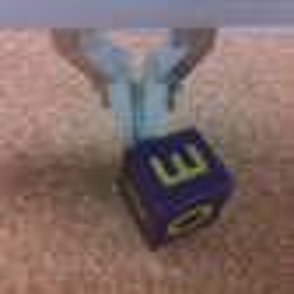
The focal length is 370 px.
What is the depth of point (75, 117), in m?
0.221
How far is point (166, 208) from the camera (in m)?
0.140
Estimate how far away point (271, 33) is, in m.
0.295
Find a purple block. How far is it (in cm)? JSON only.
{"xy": [176, 183], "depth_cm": 14.9}
